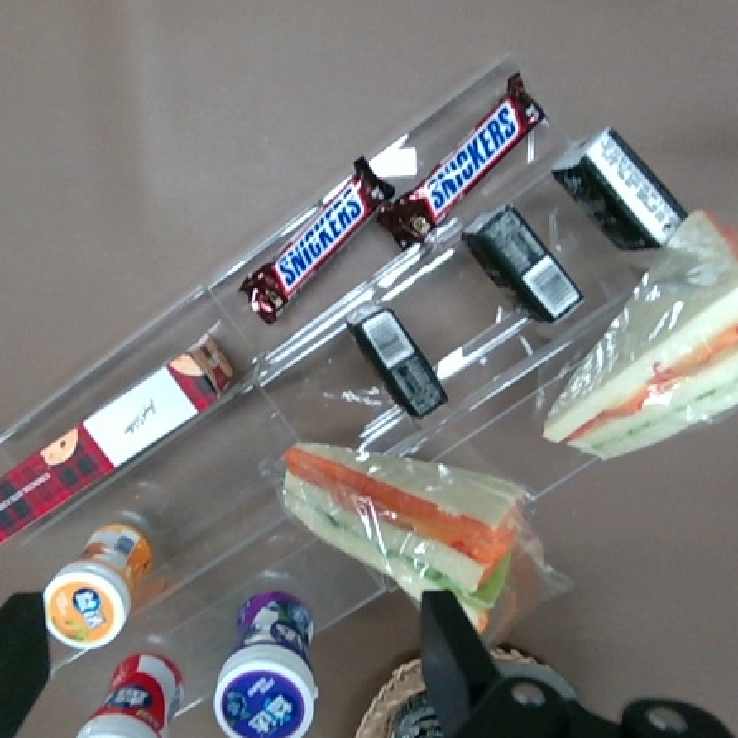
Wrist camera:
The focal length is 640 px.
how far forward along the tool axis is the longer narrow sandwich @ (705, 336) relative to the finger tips 0.14 m
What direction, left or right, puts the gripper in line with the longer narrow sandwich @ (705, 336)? Right
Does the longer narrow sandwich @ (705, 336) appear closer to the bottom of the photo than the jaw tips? No
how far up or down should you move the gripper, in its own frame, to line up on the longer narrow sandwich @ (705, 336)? 0.05 m up
